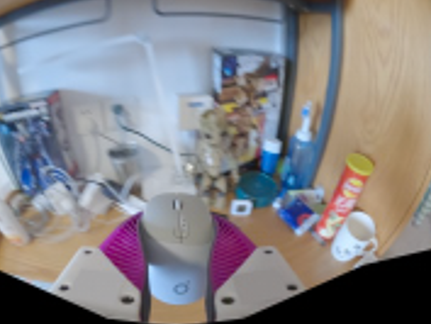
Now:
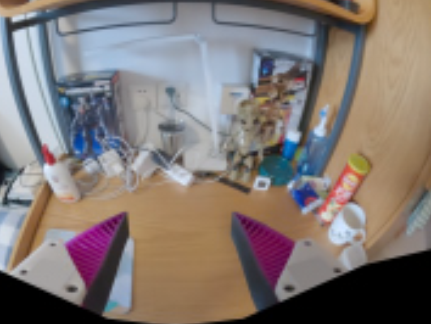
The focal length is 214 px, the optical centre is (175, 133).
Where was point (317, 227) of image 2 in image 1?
[317, 247]
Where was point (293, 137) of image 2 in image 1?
[272, 148]
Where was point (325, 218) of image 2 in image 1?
[325, 235]
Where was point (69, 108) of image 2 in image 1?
[10, 137]
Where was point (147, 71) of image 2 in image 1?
[89, 88]
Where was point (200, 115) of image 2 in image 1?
[157, 135]
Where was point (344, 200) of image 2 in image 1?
[347, 211]
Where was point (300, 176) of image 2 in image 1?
[287, 191]
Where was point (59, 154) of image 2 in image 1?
[10, 190]
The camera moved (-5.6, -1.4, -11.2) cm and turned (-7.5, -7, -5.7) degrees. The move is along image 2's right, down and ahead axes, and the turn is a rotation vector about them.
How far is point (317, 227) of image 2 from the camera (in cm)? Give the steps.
Same point in image 1: (317, 247)
Lens distortion: too large to triangulate
Depth ≈ 45.6 cm
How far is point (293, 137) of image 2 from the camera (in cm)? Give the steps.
Same point in image 1: (272, 148)
Lens distortion: too large to triangulate
Depth ≈ 62.1 cm
